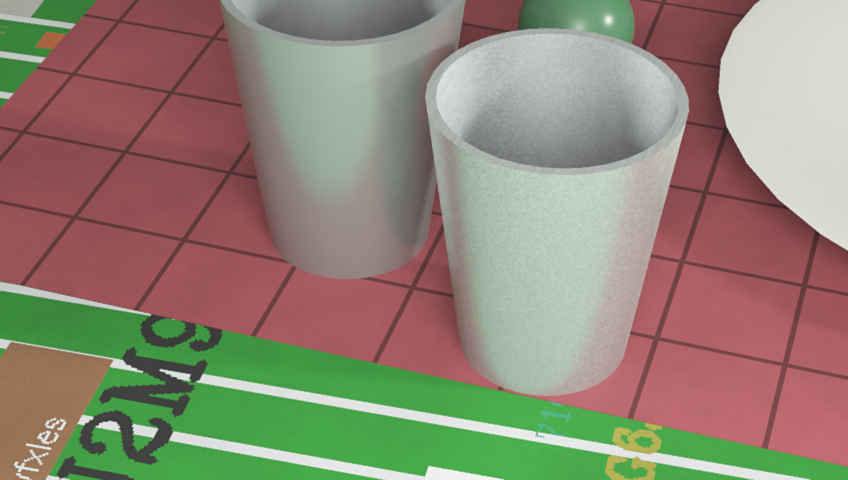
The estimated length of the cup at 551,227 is 10.7 cm.
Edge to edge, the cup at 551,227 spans 6.4 cm.
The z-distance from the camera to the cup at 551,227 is 49.7 cm.
